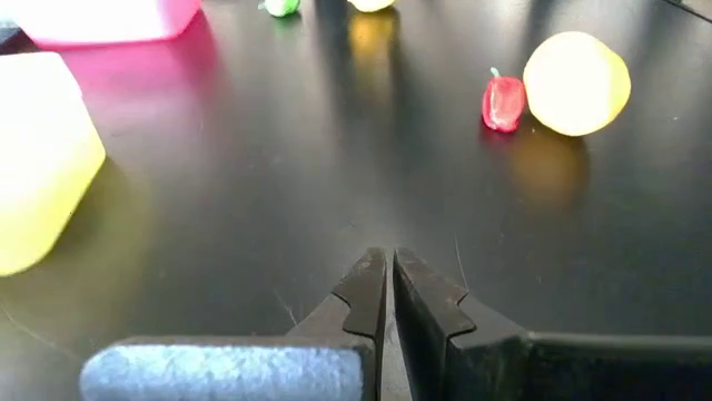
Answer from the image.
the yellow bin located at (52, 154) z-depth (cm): 21
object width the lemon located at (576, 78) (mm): 67
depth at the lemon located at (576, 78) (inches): 8
